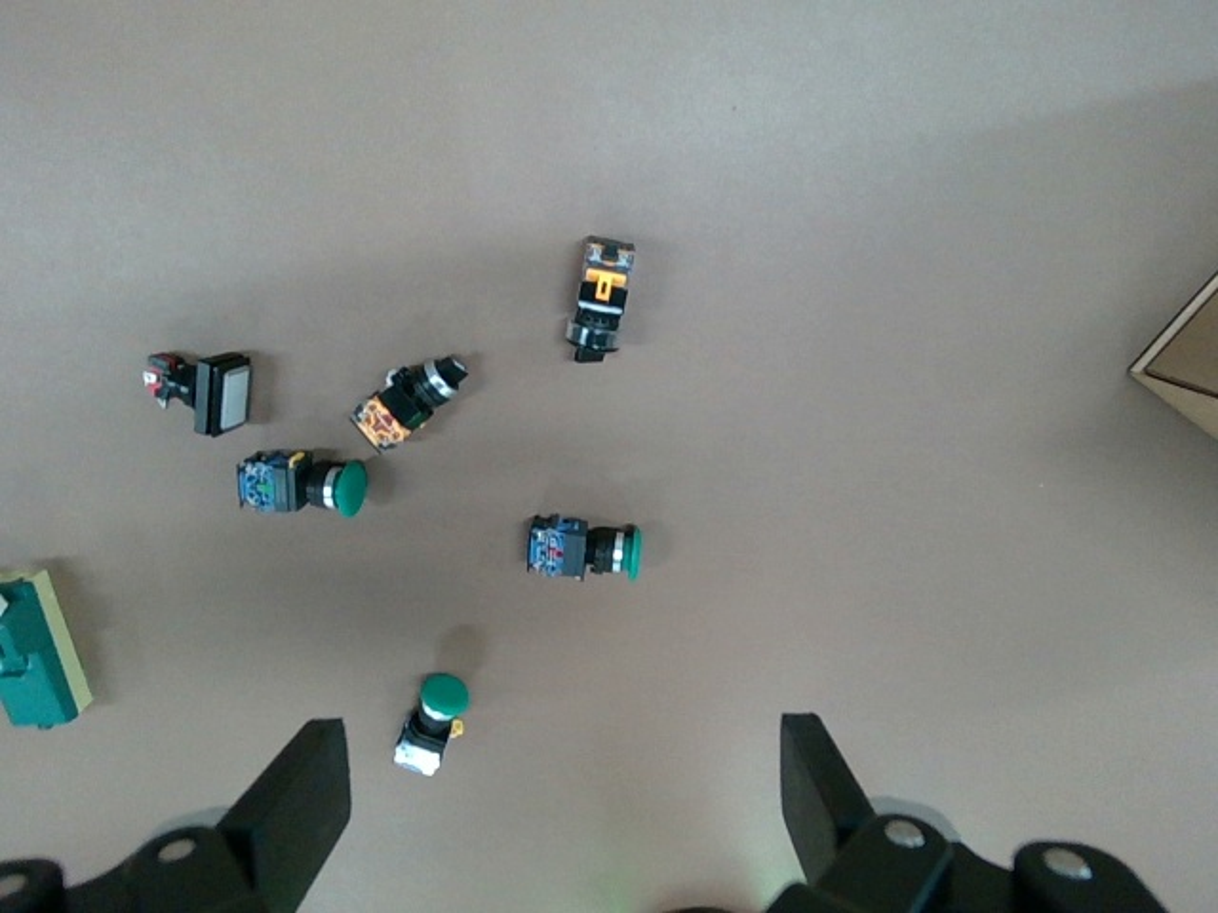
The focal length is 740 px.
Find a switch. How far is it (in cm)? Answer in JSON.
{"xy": [39, 657], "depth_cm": 53.7}
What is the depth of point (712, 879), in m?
0.65
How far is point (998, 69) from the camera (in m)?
0.43
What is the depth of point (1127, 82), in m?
0.43
